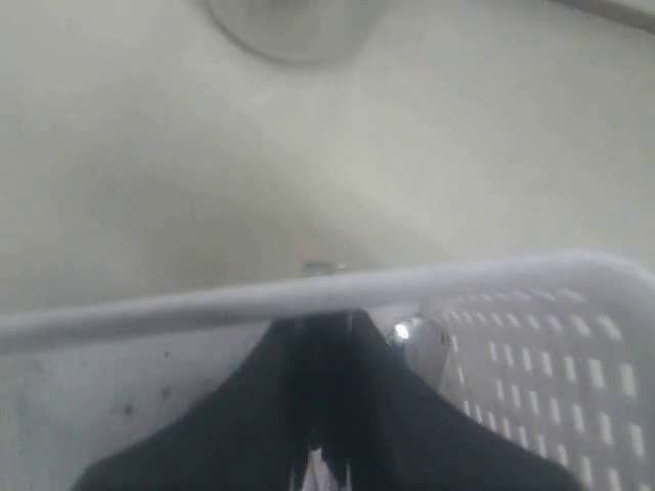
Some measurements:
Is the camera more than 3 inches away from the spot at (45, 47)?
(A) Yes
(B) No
(A) Yes
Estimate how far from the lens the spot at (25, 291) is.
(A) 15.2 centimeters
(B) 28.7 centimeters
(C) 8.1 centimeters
(A) 15.2 centimeters
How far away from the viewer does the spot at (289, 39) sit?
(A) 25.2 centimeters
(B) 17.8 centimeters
(B) 17.8 centimeters
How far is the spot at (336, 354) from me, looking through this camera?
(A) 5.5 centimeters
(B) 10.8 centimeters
(B) 10.8 centimeters
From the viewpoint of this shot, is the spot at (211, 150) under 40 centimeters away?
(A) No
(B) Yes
(B) Yes
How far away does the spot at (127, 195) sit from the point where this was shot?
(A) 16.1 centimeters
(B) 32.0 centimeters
(A) 16.1 centimeters
